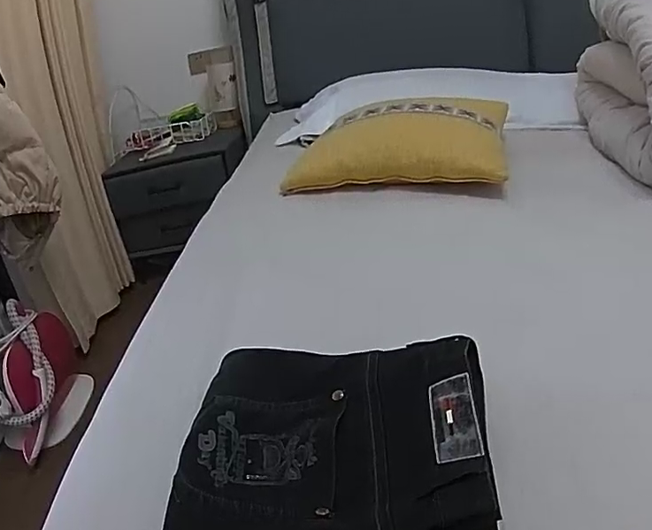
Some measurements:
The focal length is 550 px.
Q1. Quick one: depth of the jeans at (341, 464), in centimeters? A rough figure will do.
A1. Maybe 41 centimeters.

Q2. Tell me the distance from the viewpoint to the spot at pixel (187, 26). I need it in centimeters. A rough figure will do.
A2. Looks like 200 centimeters.

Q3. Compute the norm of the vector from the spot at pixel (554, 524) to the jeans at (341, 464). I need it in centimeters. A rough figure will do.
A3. It comes to 17 centimeters.

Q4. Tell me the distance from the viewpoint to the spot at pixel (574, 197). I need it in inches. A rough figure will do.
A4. 37 inches or so.

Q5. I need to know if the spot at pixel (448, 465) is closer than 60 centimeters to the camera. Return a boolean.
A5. true

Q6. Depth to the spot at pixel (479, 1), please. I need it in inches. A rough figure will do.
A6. It's roughly 69 inches from the lens.

